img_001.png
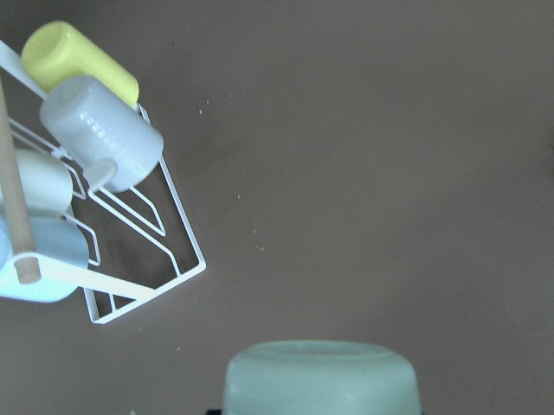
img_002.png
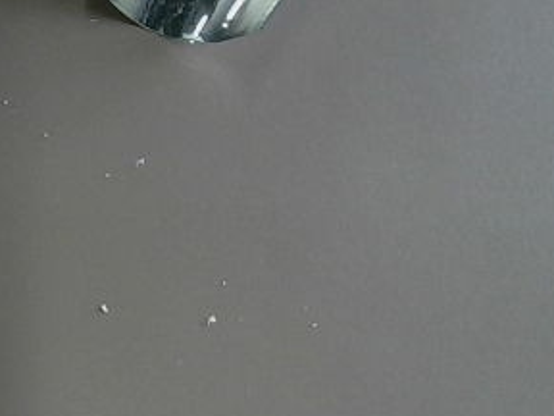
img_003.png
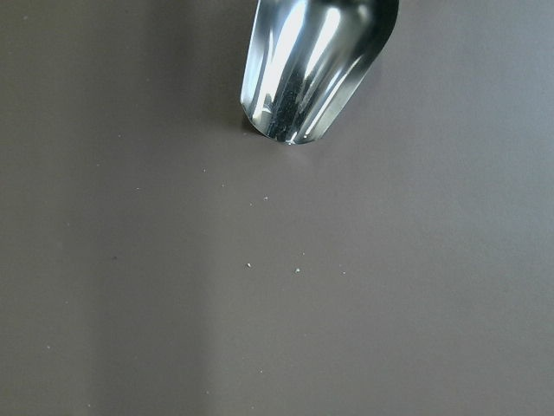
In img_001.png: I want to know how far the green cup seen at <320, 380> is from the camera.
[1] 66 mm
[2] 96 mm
2
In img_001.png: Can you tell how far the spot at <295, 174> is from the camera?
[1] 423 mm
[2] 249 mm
1
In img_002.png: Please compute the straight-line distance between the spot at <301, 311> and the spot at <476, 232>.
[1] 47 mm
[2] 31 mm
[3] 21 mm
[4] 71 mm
4
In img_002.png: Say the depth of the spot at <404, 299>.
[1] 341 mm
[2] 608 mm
1
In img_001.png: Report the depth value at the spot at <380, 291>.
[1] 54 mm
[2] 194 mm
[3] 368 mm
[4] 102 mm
3
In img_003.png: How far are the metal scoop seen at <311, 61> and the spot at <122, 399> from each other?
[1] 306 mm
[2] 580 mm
1
